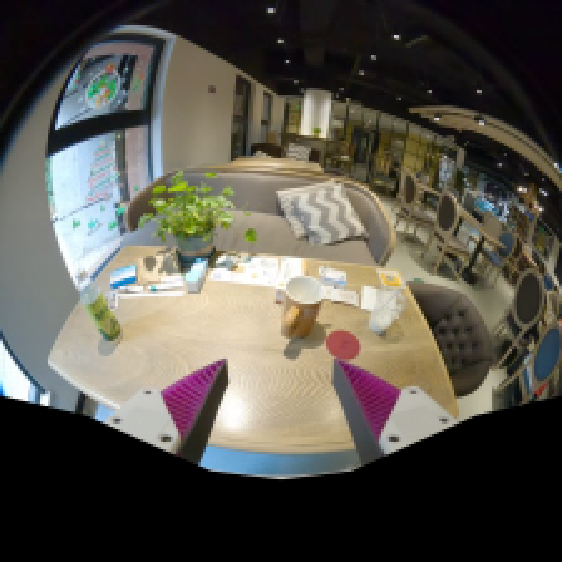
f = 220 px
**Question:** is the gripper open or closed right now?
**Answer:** the gripper is open.

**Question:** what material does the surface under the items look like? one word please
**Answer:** wood

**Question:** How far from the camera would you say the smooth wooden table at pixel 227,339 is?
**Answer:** 1.6 feet

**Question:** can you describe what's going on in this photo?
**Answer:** a gripper with two purple-lined fingers is reaching over a light wooden table by a window, with a mug, a round red coaster, a bottle, a potted plant and some papers on it. behind the table there's a grey sofa with a zigzag-patterned cushion. the rest of the room has more tables and chairs under a dark ceiling with small lights.

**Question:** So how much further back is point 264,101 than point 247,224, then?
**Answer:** 8.4 feet

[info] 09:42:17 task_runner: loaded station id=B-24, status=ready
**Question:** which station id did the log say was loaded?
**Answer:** the log says station B-24 was loaded.

